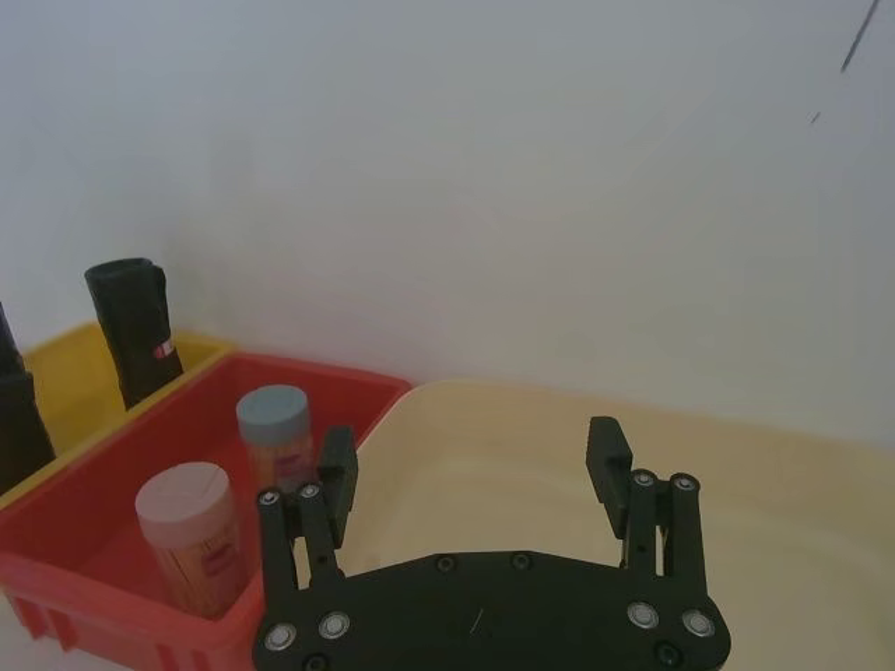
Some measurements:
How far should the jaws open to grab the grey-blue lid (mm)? ~47 mm
